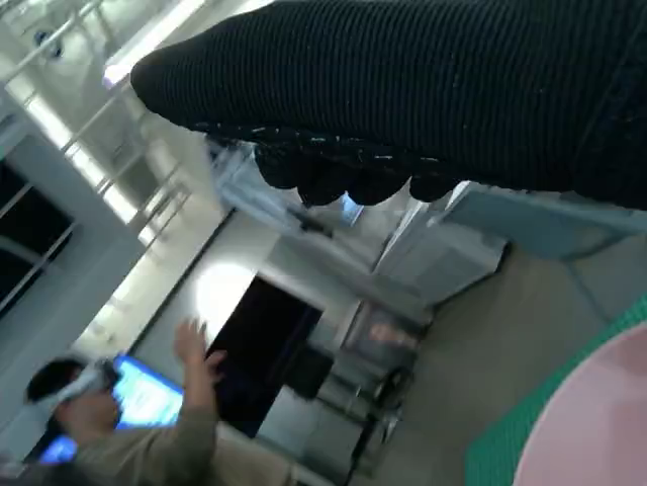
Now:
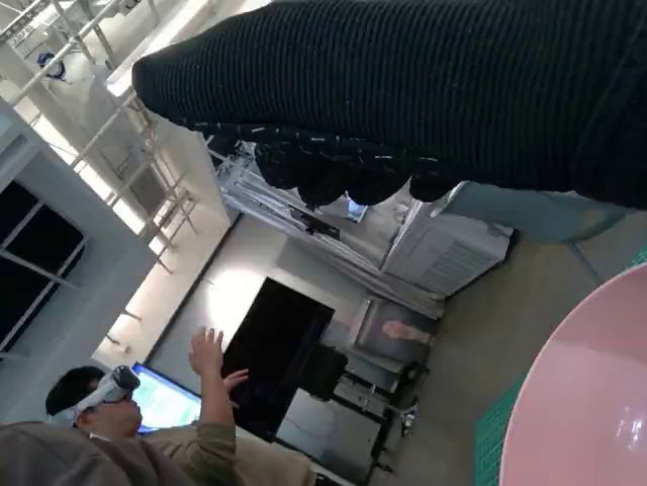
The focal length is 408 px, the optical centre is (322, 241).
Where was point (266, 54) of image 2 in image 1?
moved
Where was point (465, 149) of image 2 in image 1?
on the gripper
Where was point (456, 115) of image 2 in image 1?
on the gripper
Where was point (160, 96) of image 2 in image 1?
on the gripper
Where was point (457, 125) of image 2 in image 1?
on the gripper
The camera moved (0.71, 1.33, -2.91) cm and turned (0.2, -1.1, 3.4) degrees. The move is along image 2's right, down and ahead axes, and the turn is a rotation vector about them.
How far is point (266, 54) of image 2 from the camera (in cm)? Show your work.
Match in image 1: it moved, so can't triangulate
Depth ≈ 8.2 cm
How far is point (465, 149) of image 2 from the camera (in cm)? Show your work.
Match in image 1: it moves with the camera, so can't triangulate
Depth ≈ 7.4 cm
